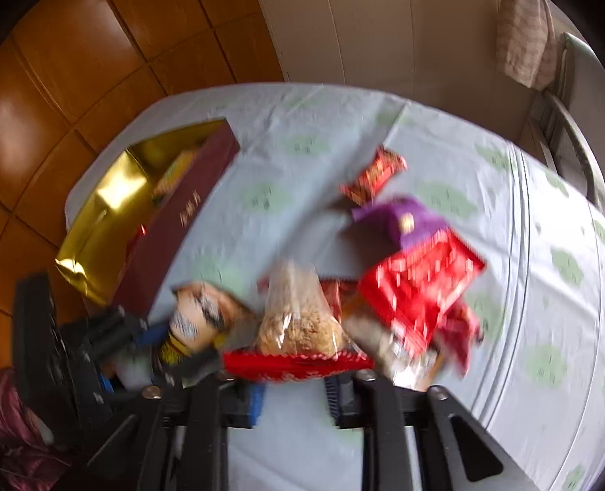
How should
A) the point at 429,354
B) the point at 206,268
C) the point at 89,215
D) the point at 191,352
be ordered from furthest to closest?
the point at 89,215 > the point at 206,268 > the point at 191,352 > the point at 429,354

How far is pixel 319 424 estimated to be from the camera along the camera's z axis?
0.450ft

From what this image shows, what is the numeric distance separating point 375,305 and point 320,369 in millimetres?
87

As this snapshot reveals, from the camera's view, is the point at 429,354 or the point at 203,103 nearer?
the point at 429,354

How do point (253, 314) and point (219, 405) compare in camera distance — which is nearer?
point (219, 405)

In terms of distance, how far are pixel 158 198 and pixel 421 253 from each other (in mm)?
317

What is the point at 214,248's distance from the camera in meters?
0.234

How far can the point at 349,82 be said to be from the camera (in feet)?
3.716

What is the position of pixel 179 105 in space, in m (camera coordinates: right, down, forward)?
(-0.339, -0.402, 0.540)

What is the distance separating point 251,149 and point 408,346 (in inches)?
11.56

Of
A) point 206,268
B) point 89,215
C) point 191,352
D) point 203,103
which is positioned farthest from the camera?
point 203,103

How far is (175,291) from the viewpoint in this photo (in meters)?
0.184

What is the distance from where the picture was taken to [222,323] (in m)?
0.174

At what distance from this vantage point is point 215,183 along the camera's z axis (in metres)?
0.284

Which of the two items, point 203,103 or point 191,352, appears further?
point 203,103

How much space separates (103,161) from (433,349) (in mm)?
868

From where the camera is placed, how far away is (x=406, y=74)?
905mm

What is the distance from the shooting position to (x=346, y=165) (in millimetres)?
258

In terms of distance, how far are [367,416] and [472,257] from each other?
169mm

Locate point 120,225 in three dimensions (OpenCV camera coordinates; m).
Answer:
(-0.293, -0.039, 0.312)

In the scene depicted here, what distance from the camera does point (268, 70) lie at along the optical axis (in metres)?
1.176

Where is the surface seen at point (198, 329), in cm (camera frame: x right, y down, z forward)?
(-7.9, 6.4, 16.6)

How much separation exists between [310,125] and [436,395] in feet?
1.100
